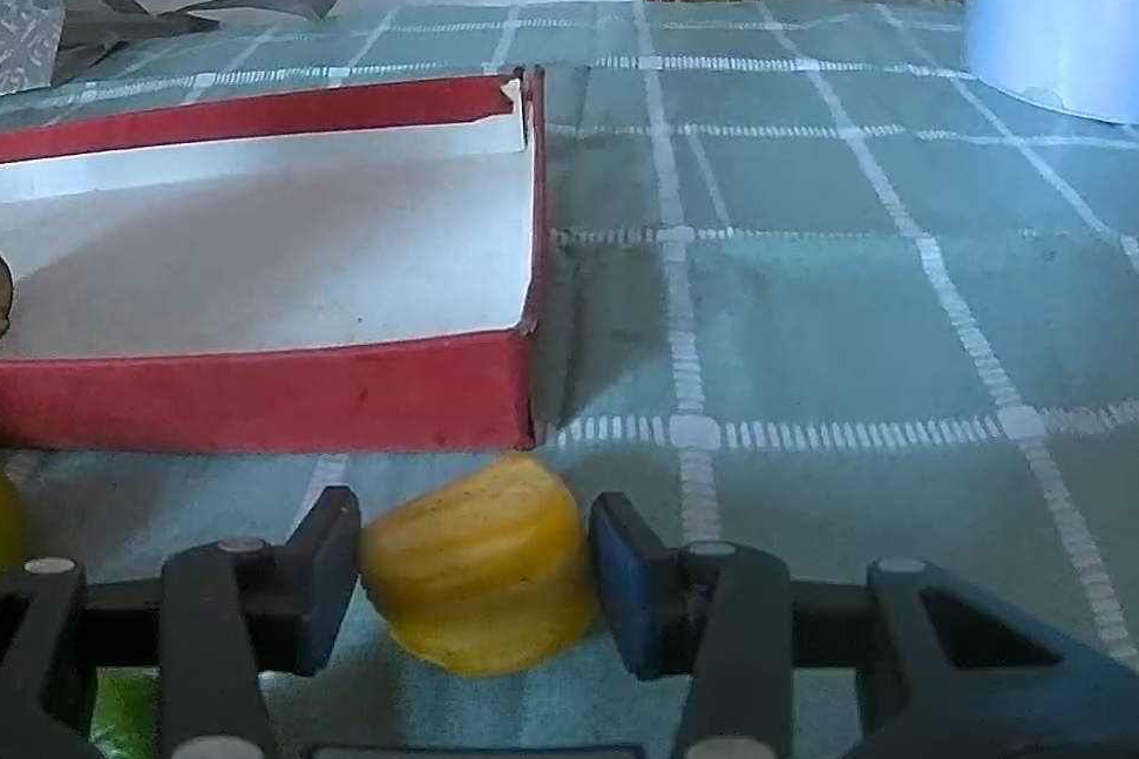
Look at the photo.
In reality, the yellow chunk at pixel [476, 576] is 0.033 metres wide.
Checking the yellow chunk at pixel [476, 576] against the blue kettle, the farther from the camera turns out to be the blue kettle.
